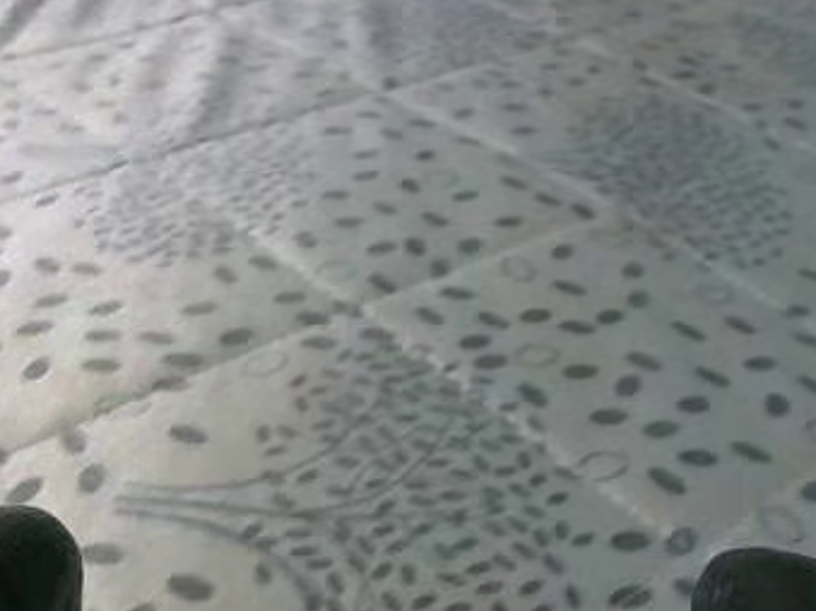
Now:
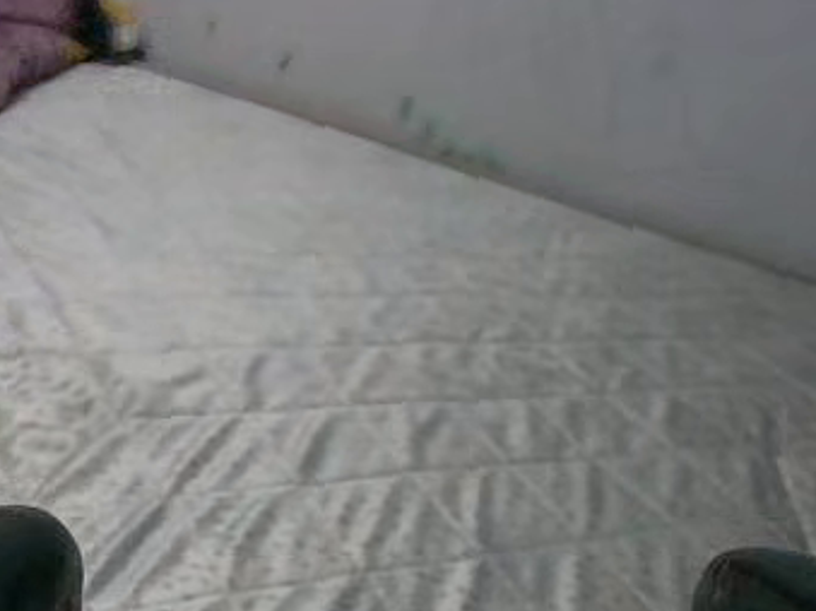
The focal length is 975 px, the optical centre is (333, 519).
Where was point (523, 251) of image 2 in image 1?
out of view
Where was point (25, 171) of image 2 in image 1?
out of view
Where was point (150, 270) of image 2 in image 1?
out of view
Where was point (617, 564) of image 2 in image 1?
out of view
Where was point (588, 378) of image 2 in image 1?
out of view
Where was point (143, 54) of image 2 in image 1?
out of view
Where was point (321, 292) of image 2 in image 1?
out of view
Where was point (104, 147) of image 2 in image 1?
out of view
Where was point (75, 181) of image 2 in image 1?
out of view
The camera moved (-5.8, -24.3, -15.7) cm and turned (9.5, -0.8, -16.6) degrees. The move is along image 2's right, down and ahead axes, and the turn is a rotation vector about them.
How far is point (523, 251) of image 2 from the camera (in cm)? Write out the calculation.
Same point in image 1: out of view, so can't triangulate
Estimated depth ≈ 118.8 cm
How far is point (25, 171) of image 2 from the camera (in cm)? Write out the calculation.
Same point in image 1: out of view, so can't triangulate
Estimated depth ≈ 104.6 cm
